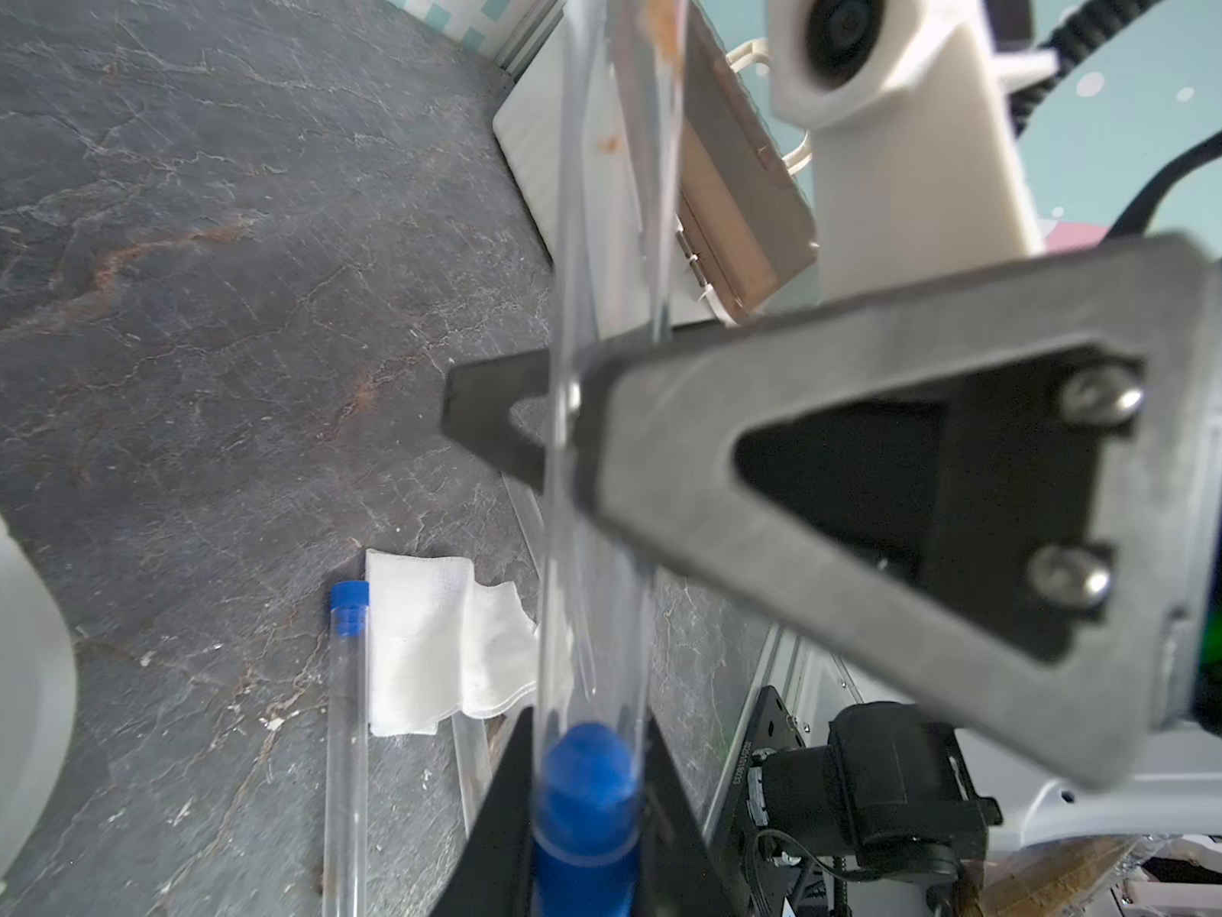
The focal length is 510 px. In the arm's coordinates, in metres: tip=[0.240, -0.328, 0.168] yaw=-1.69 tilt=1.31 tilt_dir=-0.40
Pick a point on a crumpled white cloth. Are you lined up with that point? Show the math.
Crumpled white cloth: at (449, 643)
Going straight down, the gripper lands at: (250, 821)
Error right in the picture ≈ 0.056 m
Error up in the picture ≈ 0.069 m
Picture right, in the arm's axes = (cos(yaw), sin(yaw)) = (cos(-1.69), sin(-1.69)) = (-0.119, -0.993)
Picture up, in the arm's axes = (-sin(yaw), cos(yaw)) = (0.993, -0.119)
Move = error right · picture right + error up · picture up = 0.056 · (-0.119, -0.993) + 0.069 · (0.993, -0.119) = (0.062, -0.064) m
Goal = tip + move = (0.240, -0.328) + (0.062, -0.064) = (0.302, -0.392) m
Length of the move = √(0.062² + (-0.064)²) = 0.089 m
Lined up (within 0.02 m)? 0.089 ≥ 0.02, so no
